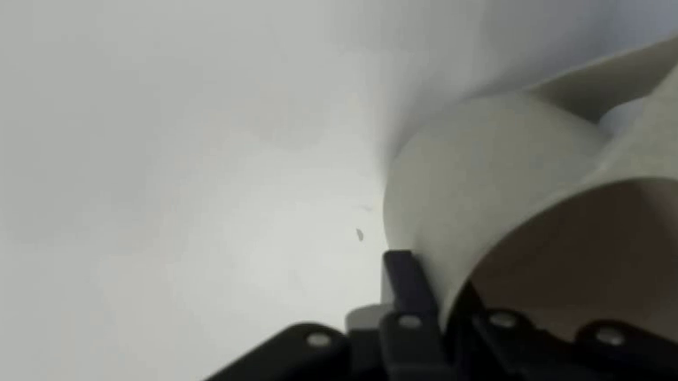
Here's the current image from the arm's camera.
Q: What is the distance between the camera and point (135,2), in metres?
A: That's 0.217 m.
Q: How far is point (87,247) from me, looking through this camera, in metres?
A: 0.268 m.
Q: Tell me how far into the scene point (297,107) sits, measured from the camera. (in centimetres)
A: It's 23.6 cm away.
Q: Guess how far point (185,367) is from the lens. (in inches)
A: Approximately 11.8 in.
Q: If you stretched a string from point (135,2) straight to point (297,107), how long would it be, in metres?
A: Best guess: 0.066 m.
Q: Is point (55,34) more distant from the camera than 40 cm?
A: No
